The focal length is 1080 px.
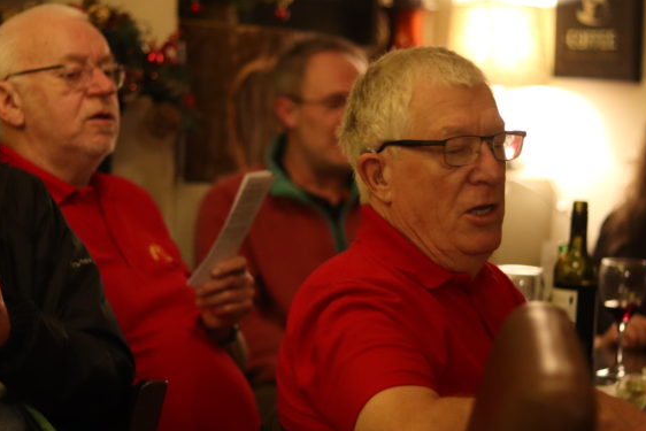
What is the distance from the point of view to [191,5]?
402 cm

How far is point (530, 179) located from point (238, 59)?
1.37m

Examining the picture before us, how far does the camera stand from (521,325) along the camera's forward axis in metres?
0.78

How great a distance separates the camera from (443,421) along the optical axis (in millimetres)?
1129

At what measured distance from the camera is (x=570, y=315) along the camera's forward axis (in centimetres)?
213

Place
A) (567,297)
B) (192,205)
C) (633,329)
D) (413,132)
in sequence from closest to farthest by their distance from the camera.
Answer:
(413,132) → (567,297) → (633,329) → (192,205)

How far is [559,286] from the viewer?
2.26m

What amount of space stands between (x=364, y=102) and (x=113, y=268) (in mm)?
1087

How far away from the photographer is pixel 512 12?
4.77m

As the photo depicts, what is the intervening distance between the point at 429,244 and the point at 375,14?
375 cm

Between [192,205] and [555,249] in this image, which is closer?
[555,249]

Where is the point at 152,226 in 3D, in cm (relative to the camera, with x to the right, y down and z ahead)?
(-41, 3, 264)

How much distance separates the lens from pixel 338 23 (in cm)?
516

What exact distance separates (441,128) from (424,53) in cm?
11

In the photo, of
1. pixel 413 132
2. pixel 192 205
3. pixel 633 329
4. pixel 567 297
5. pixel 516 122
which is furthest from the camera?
pixel 516 122

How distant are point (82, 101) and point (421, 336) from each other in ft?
4.38

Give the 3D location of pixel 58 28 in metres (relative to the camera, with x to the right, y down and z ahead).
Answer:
(-0.60, -0.42, 2.45)

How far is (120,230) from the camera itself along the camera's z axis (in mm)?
2473

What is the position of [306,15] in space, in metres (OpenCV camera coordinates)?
(-0.08, -0.93, 5.04)

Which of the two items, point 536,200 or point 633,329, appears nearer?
point 536,200

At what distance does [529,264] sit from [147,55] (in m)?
1.64

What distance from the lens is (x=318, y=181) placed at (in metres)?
3.21

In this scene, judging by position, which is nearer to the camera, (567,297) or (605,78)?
(567,297)
